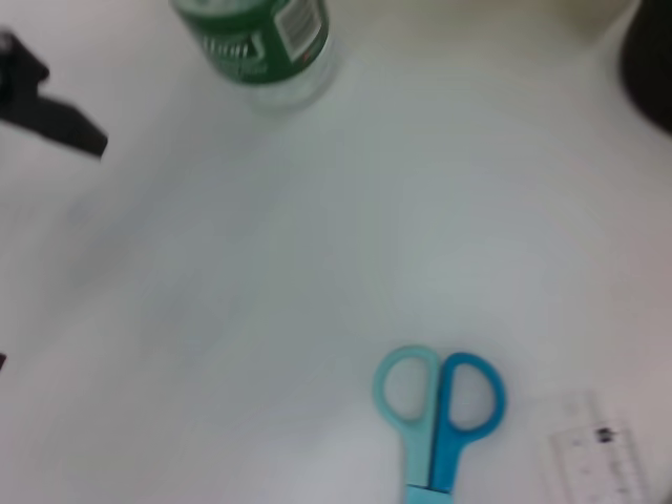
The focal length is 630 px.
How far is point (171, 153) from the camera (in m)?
0.312
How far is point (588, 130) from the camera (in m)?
0.286
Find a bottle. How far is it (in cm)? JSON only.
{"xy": [269, 46], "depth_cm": 25.2}
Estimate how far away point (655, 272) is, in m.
0.264
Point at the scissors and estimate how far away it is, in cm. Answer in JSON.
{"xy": [435, 441], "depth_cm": 25.4}
